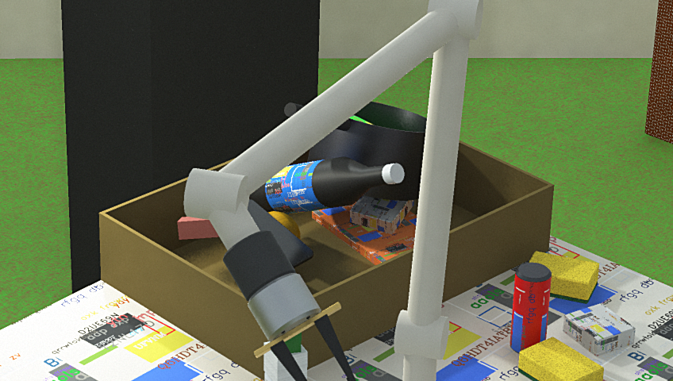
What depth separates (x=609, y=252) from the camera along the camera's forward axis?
5.178 meters

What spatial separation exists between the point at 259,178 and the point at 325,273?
79.4 cm

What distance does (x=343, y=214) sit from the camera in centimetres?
349.8

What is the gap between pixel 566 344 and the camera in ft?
10.259

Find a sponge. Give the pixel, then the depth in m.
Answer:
(569, 276), 3.298 m

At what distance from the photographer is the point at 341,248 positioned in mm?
3425

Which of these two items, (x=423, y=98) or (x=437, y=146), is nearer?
(x=437, y=146)

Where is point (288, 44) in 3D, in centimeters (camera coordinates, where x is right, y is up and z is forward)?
(-10.6, 32.3, 470.0)

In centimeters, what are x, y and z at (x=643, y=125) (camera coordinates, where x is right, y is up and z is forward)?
(83.4, 17.8, 580.0)

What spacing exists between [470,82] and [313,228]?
2.585 meters

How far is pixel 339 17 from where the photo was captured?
19.916ft

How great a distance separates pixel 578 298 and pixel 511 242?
145 millimetres

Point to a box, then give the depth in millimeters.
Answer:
(379, 213), 3447 millimeters

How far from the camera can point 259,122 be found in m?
4.716

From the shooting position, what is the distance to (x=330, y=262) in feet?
11.109

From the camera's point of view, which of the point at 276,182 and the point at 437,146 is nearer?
the point at 437,146

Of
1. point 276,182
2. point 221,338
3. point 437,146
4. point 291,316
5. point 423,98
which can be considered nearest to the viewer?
point 291,316

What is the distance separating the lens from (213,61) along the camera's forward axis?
4.527 meters

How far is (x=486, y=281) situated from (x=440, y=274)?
468 mm
